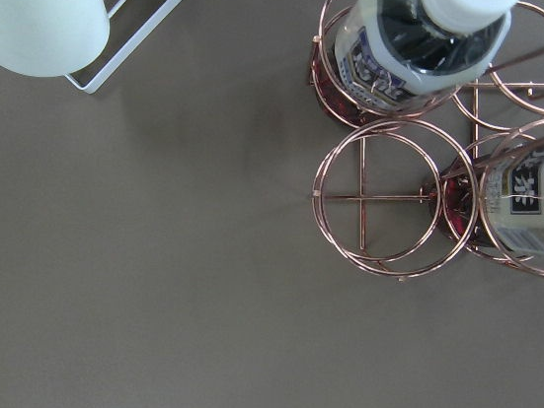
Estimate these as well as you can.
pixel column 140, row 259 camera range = 36.6 cm
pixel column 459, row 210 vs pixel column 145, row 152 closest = pixel column 459, row 210
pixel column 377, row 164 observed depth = 35.9 cm
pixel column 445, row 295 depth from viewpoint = 35.9 cm
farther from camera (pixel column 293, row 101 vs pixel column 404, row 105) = pixel column 293, row 101
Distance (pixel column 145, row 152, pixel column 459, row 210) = 23.9 cm
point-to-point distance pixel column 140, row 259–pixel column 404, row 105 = 23.0 cm
